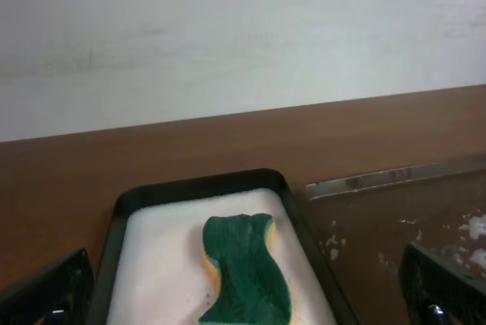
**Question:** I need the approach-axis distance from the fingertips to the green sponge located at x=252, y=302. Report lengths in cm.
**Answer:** Something like 8.7cm.

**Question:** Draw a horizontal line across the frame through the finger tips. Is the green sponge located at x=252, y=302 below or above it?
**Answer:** The green sponge located at x=252, y=302 appears below the finger tips in the frame.

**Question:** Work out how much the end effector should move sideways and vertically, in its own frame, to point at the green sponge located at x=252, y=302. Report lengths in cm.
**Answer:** Shift 0.4cm to the right and 12.9cm down.

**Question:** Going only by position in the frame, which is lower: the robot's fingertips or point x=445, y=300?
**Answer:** Point x=445, y=300 is lower in the frame.

